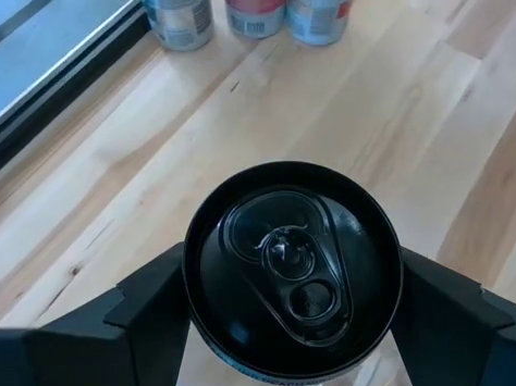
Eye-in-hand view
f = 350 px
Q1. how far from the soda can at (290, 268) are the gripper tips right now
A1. Roughly 2 cm.

